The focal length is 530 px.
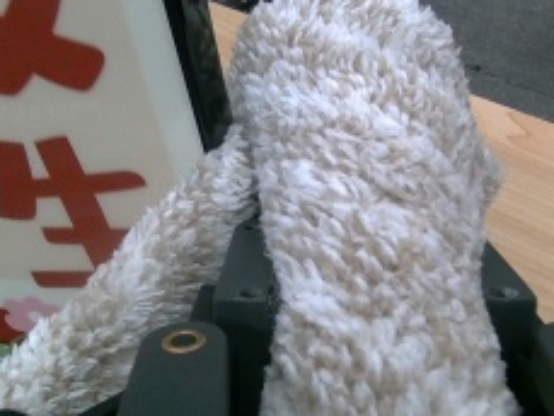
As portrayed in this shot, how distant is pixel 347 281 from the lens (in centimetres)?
7.4

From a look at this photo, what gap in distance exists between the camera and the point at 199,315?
84 mm

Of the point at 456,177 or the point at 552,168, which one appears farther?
the point at 552,168

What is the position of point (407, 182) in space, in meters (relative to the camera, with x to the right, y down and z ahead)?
(0.021, -0.004, 0.083)

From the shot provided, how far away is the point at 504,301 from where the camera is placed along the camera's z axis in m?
0.076

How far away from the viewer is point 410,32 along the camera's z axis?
0.336 ft

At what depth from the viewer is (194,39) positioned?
0.111 m

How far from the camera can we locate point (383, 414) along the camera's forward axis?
64 mm

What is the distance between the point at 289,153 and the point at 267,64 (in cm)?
2.1

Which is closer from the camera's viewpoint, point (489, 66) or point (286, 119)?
point (286, 119)

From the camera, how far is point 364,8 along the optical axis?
0.105 meters

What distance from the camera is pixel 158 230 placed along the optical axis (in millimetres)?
100

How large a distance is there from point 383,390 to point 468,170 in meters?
0.044

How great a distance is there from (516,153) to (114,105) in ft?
0.999

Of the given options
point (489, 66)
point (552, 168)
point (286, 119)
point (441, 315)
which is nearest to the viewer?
point (441, 315)

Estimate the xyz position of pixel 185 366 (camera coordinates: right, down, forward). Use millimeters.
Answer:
(-11, 20, 66)

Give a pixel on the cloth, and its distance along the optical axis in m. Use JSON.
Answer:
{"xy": [366, 240], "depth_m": 0.077}
